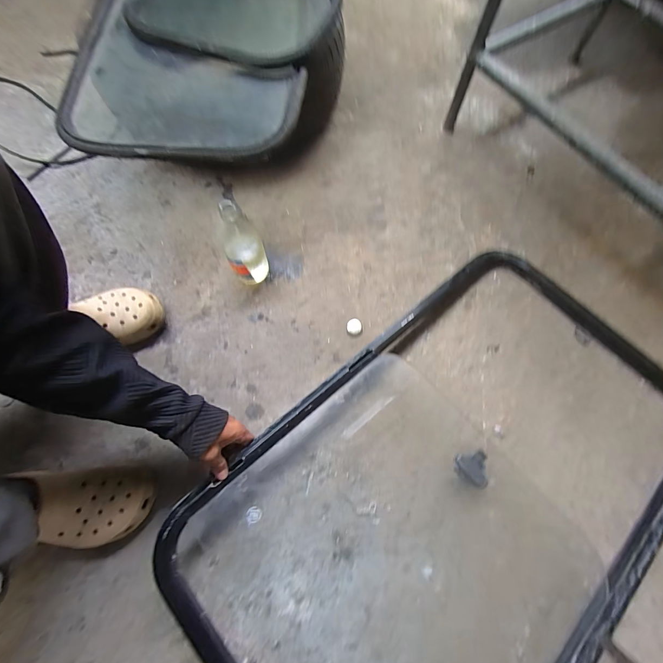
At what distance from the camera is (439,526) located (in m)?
0.496

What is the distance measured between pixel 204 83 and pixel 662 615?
112.9cm

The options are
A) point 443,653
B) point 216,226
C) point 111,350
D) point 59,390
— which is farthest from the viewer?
point 216,226

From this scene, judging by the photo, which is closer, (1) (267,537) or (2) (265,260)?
(1) (267,537)

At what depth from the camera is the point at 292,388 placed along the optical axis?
0.576 metres

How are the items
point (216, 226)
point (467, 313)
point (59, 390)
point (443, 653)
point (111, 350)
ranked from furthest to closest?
point (216, 226), point (467, 313), point (443, 653), point (111, 350), point (59, 390)

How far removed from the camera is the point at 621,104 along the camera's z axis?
85.2cm

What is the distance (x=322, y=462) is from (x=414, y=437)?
15.5cm

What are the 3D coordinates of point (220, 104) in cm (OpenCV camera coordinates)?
(-20.1, -41.1, 61.2)

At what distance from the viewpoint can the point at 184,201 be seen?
0.736 metres

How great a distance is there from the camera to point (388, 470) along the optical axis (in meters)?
0.524

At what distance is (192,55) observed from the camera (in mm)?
638

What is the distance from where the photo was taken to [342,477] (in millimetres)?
521

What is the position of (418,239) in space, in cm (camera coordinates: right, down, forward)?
(18.3, -19.1, 69.7)

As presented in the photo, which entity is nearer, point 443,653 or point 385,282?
point 443,653

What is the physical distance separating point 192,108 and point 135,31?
9.25 inches

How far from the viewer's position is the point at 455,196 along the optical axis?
72.5 cm

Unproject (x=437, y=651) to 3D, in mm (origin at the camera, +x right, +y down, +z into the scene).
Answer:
(143, 433, 438)

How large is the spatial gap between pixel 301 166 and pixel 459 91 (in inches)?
14.82

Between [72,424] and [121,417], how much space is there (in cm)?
25.1

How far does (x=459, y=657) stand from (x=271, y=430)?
0.393 meters

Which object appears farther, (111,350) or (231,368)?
(231,368)

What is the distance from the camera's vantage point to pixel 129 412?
1.272ft
